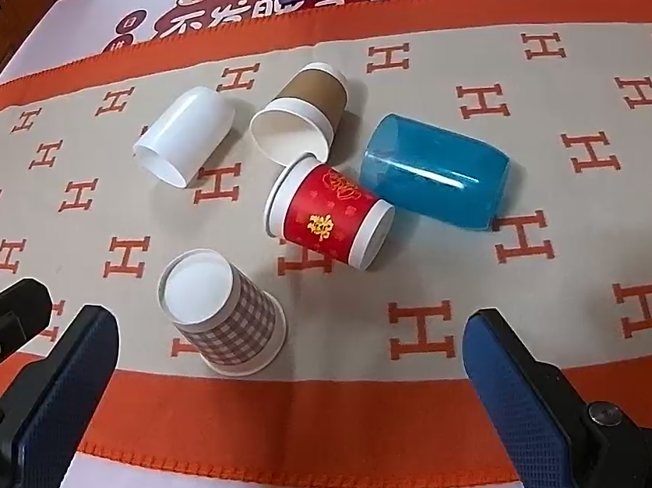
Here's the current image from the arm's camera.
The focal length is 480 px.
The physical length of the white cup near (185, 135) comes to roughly 10.7 cm.
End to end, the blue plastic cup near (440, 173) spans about 10.9 cm.
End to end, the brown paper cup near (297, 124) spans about 10.0 cm.
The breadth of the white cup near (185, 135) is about 6.4 cm.
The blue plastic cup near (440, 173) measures 6.8 cm across.
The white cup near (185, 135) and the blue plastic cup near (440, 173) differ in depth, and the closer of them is the blue plastic cup.
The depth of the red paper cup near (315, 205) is 34.5 cm.
